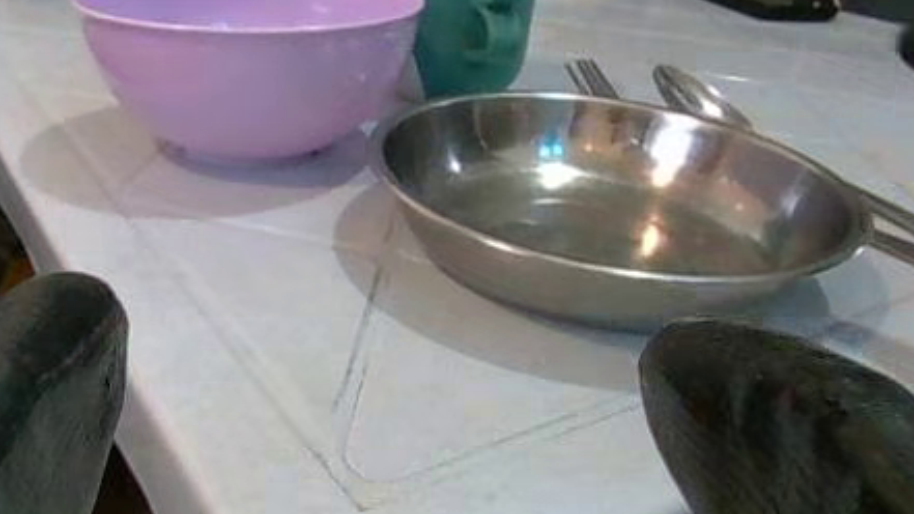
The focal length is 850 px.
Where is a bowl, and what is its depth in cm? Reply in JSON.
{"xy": [251, 46], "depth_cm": 28.9}
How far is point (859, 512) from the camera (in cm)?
6.6
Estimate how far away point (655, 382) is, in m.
0.098
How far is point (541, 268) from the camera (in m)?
0.233
